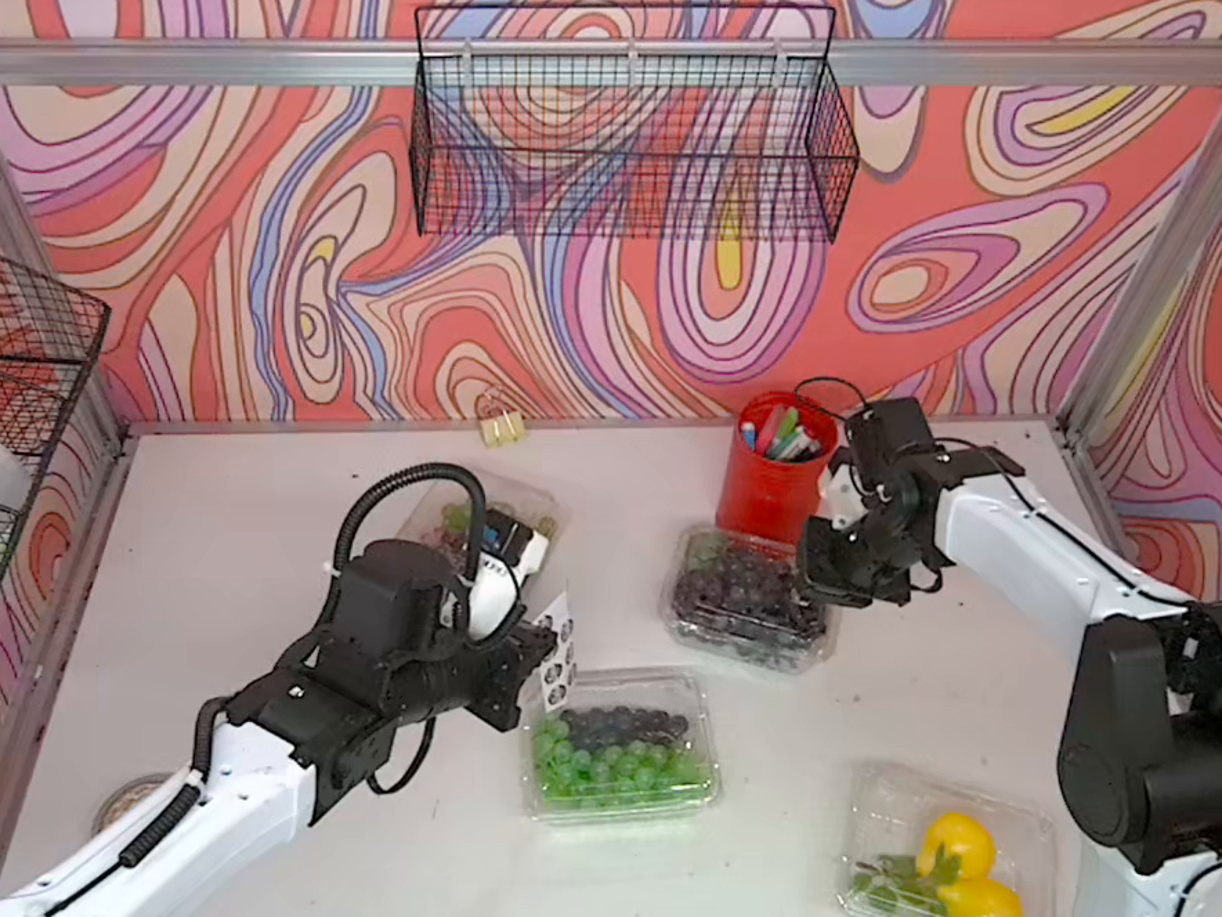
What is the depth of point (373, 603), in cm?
60.8
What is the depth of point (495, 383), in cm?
122.3
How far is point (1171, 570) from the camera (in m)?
1.093
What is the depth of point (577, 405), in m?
1.261
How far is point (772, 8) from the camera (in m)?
0.904
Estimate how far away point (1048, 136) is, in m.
0.988
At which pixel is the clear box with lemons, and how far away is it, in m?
(915, 862), 0.849 m
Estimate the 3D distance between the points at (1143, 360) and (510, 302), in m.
0.716
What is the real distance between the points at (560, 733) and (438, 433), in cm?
47.7
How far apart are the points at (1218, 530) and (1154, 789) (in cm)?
60.7
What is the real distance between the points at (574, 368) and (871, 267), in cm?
35.2
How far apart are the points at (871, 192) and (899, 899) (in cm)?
68.4
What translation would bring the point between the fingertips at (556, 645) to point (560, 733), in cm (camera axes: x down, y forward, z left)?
9.5, 12.0, -0.4
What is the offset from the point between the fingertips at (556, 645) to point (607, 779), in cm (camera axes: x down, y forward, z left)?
12.7, 7.8, -4.5
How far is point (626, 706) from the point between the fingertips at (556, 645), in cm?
18.3
